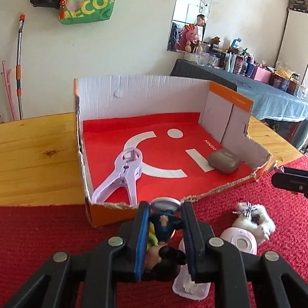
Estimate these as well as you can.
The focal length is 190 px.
Compute the depth of the cardboard box at pixel <117, 216> in camera coordinates. (Unit: cm) Just the number.
18.1
For the dark-haired figurine at pixel <164, 233> and the spot at pixel <152, 101>, which is farther from the camera?
spot at pixel <152, 101>
between the spot at pixel <243, 47> and the spot at pixel <148, 169> which is further from camera
spot at pixel <243, 47>
Please estimate how far the cardboard box at pixel <117, 216> lies from the dark-haired figurine at pixel <164, 233>. (Unit: cm) Just the number.
9.1
How far away does the spot at pixel <31, 160> sit from the point where this was shot in cm? Just the number.
26.5
Looking at this photo, is the spot at pixel <206, 272> or the spot at pixel <299, 108> farther from where the picture was taken?
spot at pixel <299, 108>
How long would a straight line from the spot at pixel <243, 47> to the spot at pixel <152, 101> be in cm? Just the number.
156.3
What's the depth of the spot at pixel <306, 148> in this frame in cm? Just the number.
202.7
